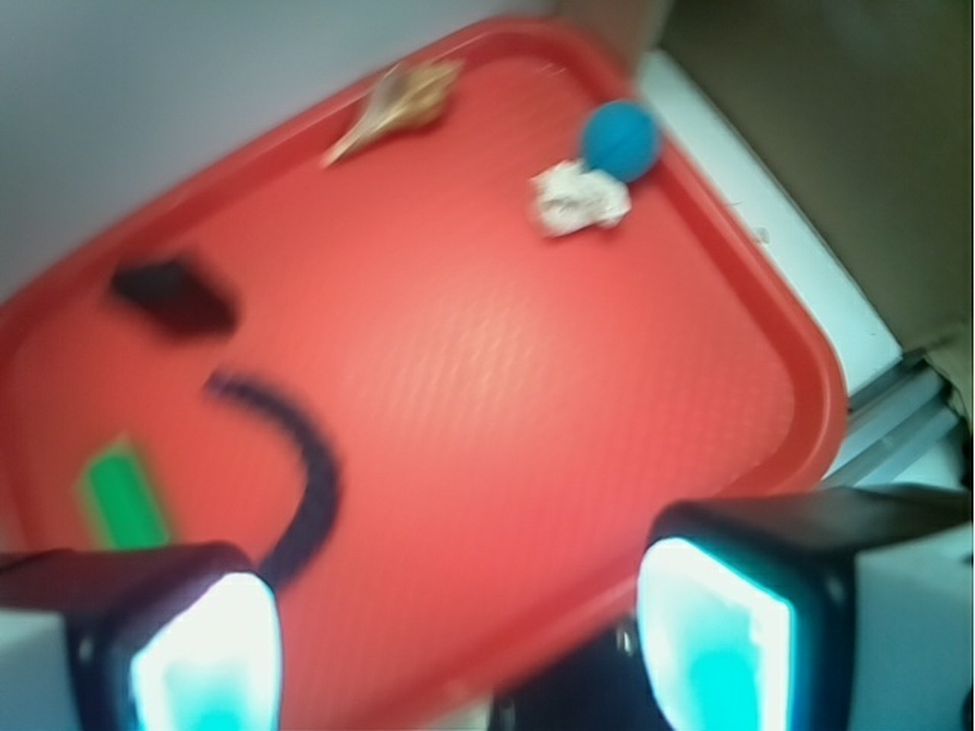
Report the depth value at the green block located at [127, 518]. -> 23.9 cm.
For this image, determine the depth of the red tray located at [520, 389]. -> 24.9 cm.
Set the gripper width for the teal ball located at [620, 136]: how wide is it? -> 3.8 cm.
